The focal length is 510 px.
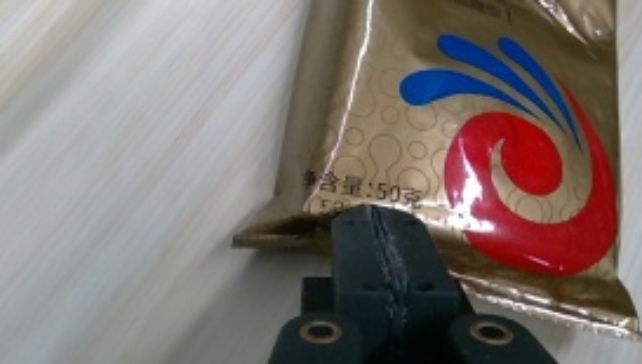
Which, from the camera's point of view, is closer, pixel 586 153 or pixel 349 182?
pixel 349 182

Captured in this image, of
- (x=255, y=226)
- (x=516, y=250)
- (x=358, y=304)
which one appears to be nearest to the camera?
(x=358, y=304)

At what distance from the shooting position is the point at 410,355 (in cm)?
7.3

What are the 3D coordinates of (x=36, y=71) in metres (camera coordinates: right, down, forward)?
(-0.070, -0.027, 0.127)

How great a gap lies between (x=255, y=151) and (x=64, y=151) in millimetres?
45

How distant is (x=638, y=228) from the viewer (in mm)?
142

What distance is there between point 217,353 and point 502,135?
7.9 cm

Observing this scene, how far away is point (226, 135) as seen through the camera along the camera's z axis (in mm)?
130

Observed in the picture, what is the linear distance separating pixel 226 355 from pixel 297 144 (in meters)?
0.050

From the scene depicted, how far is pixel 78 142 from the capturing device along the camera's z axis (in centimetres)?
12.3

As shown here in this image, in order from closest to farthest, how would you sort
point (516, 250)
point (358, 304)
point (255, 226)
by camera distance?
point (358, 304)
point (516, 250)
point (255, 226)

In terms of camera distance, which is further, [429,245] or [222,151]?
[222,151]

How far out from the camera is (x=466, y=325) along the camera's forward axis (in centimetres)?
6.9

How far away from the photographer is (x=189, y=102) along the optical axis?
0.432ft

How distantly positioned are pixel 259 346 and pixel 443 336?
2.20 inches

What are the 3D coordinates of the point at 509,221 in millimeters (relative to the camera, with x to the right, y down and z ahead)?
(36, 8, 97)

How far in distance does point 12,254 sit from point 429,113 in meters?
0.095

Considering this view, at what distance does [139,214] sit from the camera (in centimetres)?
12.0

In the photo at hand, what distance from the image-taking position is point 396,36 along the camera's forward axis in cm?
10.1

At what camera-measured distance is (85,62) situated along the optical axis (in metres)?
0.131

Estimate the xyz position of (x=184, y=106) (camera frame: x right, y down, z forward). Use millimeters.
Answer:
(-35, -19, 131)

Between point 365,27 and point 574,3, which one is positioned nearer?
point 365,27
